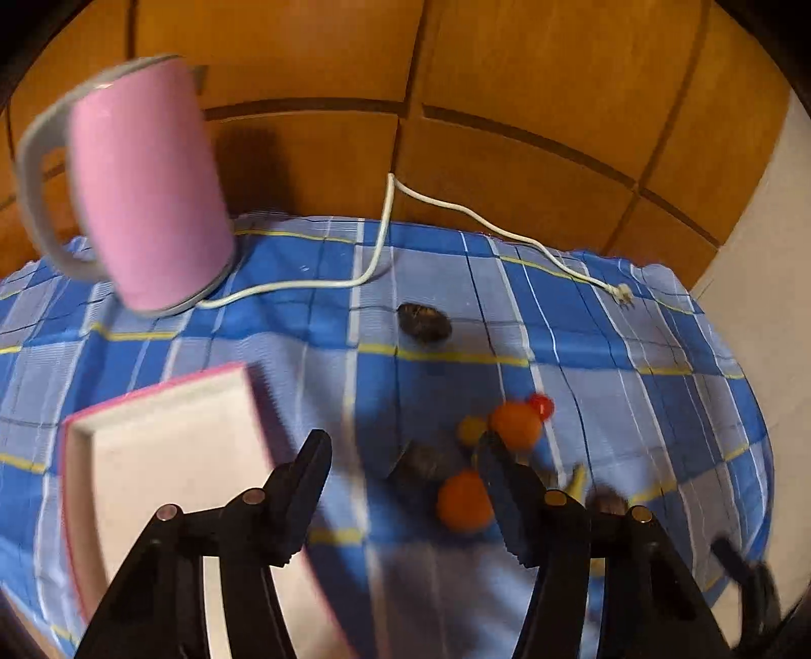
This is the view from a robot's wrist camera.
Which way should the camera pan to push the pink kettle further from the centre of the view, right or left?
Right.
With x set to the dark wrinkled fruit at [424, 323]'s center column, would img[:, :x] contain the pink kettle's center?
Yes.
